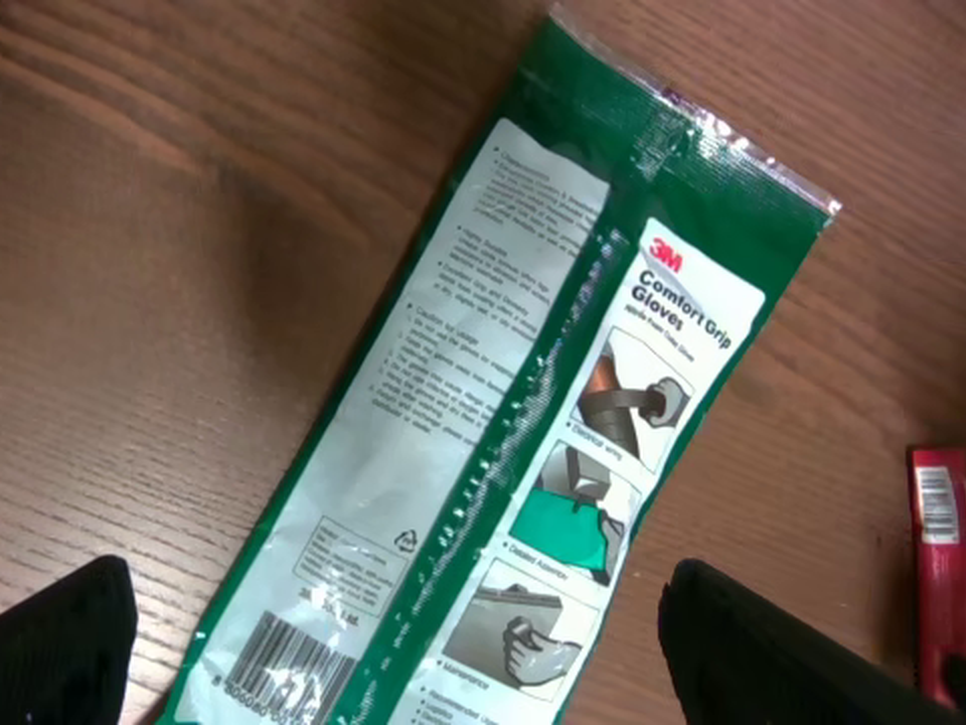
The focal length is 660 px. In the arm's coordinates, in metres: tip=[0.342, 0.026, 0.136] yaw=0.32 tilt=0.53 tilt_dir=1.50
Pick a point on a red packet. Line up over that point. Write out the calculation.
Red packet: at (940, 482)
Where the gripper would land: (308, 471)
Error right in the picture ≈ 0.280 m
Error up in the picture ≈ -0.013 m
Picture right, in the arm's axes = (cos(yaw), sin(yaw)) = (cos(0.32), sin(0.32)) = (0.949, 0.315)
Picture up, in the arm's axes = (-sin(yaw), cos(yaw)) = (-0.315, 0.949)
Move = error right * picture right + error up * picture up = 0.280 * (0.949, 0.315) + (-0.013) * (-0.315, 0.949) = (0.270, 0.076) m
Target = tip + move = (0.342, 0.026) + (0.270, 0.076) = (0.612, 0.102) m
Distance to move = sqrt(0.270^2 + 0.076^2) = 0.280 m
Lined up before moving (within 0.02 m)? 0.280 >= 0.02, so no
